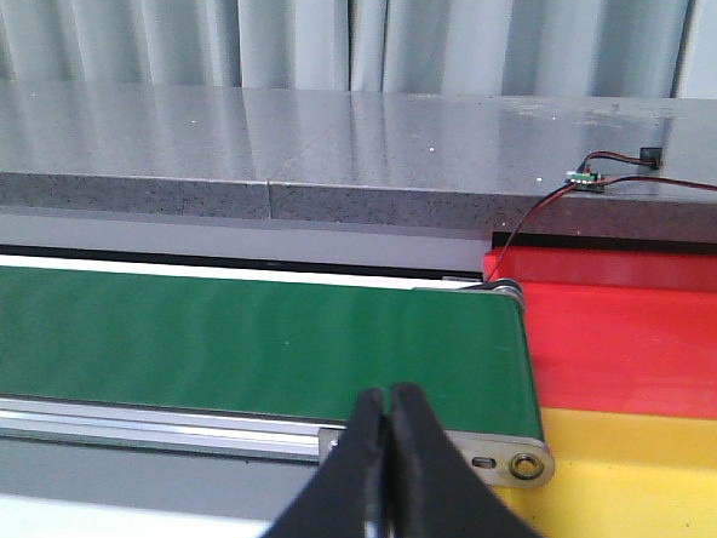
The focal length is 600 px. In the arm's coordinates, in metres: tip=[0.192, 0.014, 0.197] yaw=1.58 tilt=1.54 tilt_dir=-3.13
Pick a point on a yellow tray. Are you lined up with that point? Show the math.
Yellow tray: pixel (653, 491)
Spot straight below the gripper: below the picture
Offset right in the picture ~ 0.148 m
Offset up in the picture ~ 0.179 m
Picture right, in the arm's axes = (cos(yaw), sin(yaw)) = (cos(1.58), sin(1.58)) = (-0.009, 1.000)
Picture up, in the arm's axes = (-sin(yaw), cos(yaw)) = (-1.000, -0.009)
Move = offset right * picture right + offset up * picture up = 0.148 * (-0.009, 1.000) + 0.179 * (-1.000, -0.009) = (-0.180, 0.146) m
Goal = tip + move = (0.192, 0.014) + (-0.180, 0.146) = (0.012, 0.160) m
Length of the move = sqrt((-0.180)**2 + 0.146**2) = 0.232 m
Lined up (within 0.02 m)? 0.232 >= 0.02, so no
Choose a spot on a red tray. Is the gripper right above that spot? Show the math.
Red tray: pixel (653, 338)
Spot straight below the gripper: below the picture
Offset right in the picture ~ 0.214 m
Offset up in the picture ~ 0.344 m
Picture right, in the arm's axes = (cos(yaw), sin(yaw)) = (cos(1.58), sin(1.58)) = (-0.009, 1.000)
Picture up, in the arm's axes = (-sin(yaw), cos(yaw)) = (-1.000, -0.009)
Move = offset right * picture right + offset up * picture up = 0.214 * (-0.009, 1.000) + 0.344 * (-1.000, -0.009) = (-0.346, 0.211) m
Goal = tip + move = (0.192, 0.014) + (-0.346, 0.211) = (-0.154, 0.225) m
Length of the move = sqrt((-0.346)**2 + 0.211**2) = 0.405 m
Lined up (within 0.02 m)? 0.405 >= 0.02, so no
